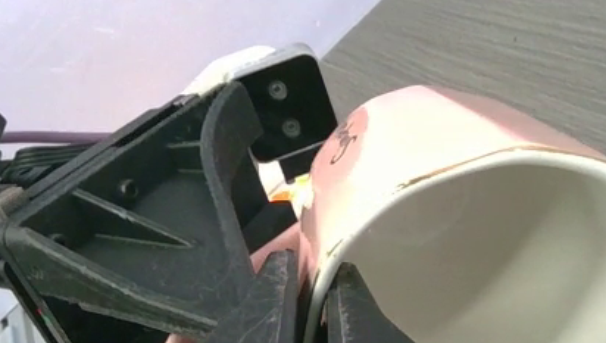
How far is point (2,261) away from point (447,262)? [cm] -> 12.7 cm
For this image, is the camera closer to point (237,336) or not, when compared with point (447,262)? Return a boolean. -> true
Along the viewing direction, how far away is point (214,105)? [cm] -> 22.2 cm
